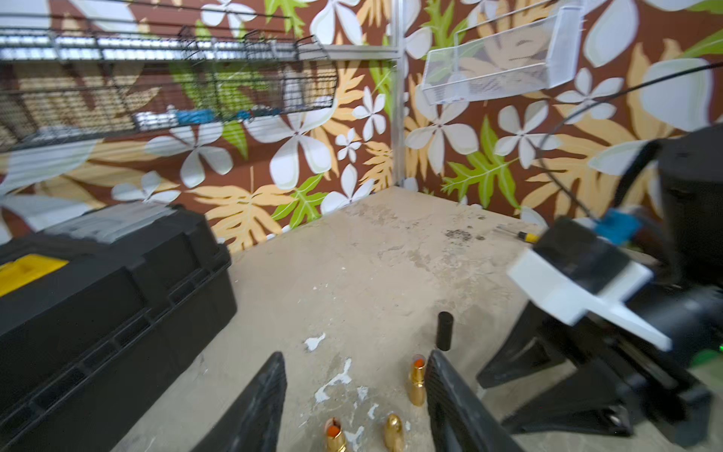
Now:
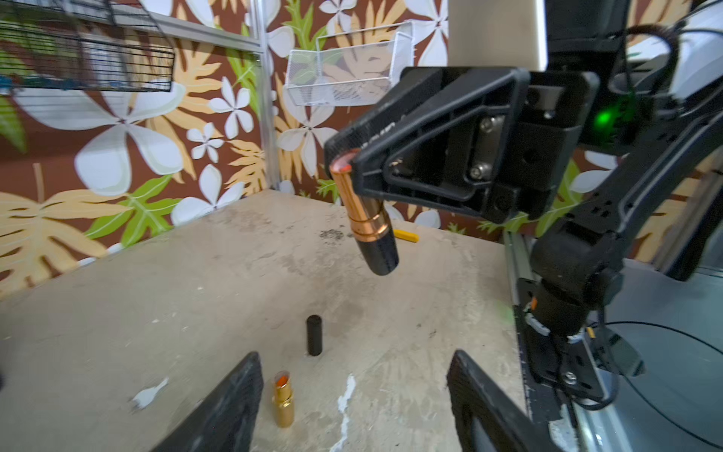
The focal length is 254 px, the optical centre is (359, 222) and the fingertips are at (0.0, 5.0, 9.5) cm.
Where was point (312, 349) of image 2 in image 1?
[440, 344]
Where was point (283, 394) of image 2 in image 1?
[418, 375]
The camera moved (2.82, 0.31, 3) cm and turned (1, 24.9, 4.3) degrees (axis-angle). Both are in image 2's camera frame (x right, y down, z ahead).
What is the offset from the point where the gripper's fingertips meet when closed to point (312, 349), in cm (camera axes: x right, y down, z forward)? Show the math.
Same point in image 1: (440, 344)
Lens distortion: small
With the camera's turn undone = (440, 344) rotated by (-1, -24.9, -4.3) degrees = (336, 342)
Parallax in x = 336 - 312 = 24 px
Pixels from centre = 336 - 359 = -23 px
Depth = (focal length · move right - pixels from centre · move ahead) / parallax = (254 · 2.82 - (-23) · 3) / 24 = (716.28 - (-69)) / 24 = 785.28 / 24 = 32.7 cm
Right of the camera ≈ -6.0 cm
Down from the camera ≈ 15.4 cm
From the fingertips = (right, down, depth) - fingertips = (-6.0, 15.4, 32.7) - (0.0, 5.0, 9.5) = (-6.0, 10.4, 23.2) cm
Between the fingers? no
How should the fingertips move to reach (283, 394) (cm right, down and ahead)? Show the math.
Same point in image 1: (418, 375)
Lens distortion: small
With the camera's turn undone = (418, 375) rotated by (-1, -24.9, -4.3) degrees = (318, 378)
Parallax in x = 318 - 283 = 35 px
Pixels from centre = 318 - 359 = -41 px
Depth = (focal length · move right - pixels from centre · move ahead) / parallax = (254 · 2.82 - (-41) · 3) / 35 = (716.28 - (-123)) / 35 = 839.28 / 35 = 24.0 cm
Right of the camera ≈ -7.2 cm
Down from the camera ≈ 15.3 cm
From the fingertips = (right, down, depth) - fingertips = (-7.2, 15.3, 24.0) - (0.0, 5.0, 9.5) = (-7.2, 10.3, 14.5) cm
Between the fingers? no
